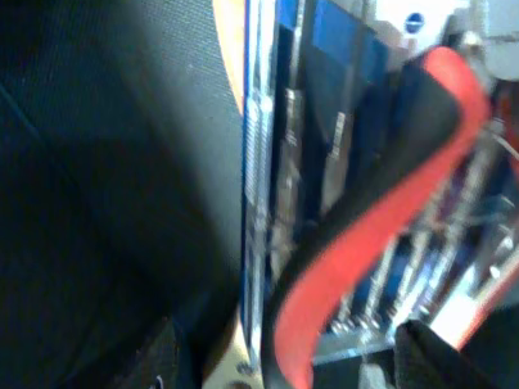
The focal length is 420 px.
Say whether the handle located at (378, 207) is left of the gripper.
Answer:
No
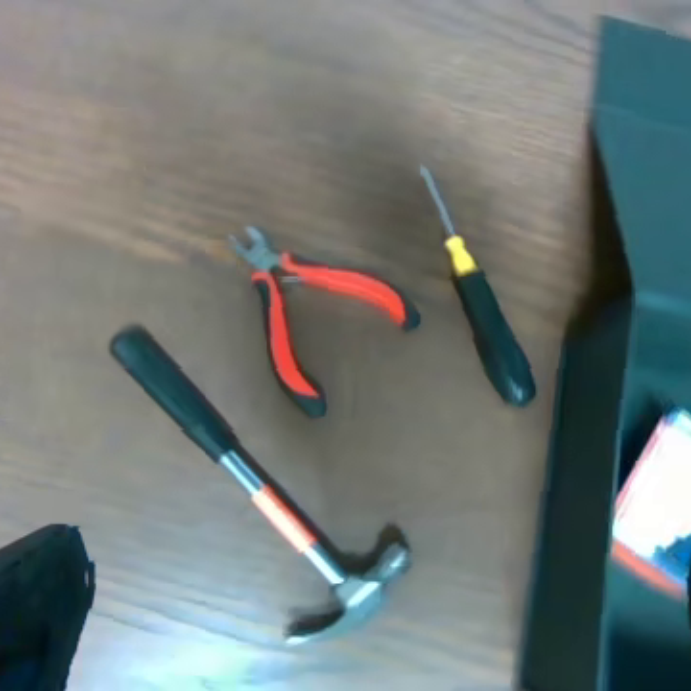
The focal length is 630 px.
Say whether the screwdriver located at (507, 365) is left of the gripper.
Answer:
No
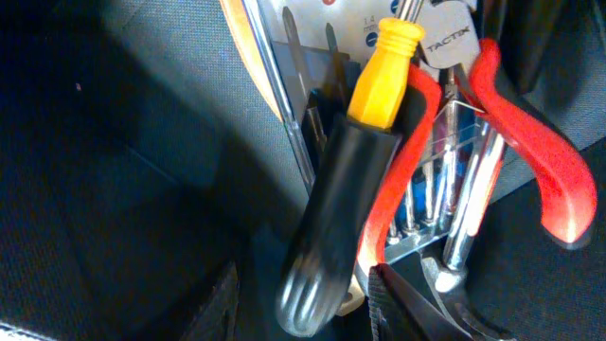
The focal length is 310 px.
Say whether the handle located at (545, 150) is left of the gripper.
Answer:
No
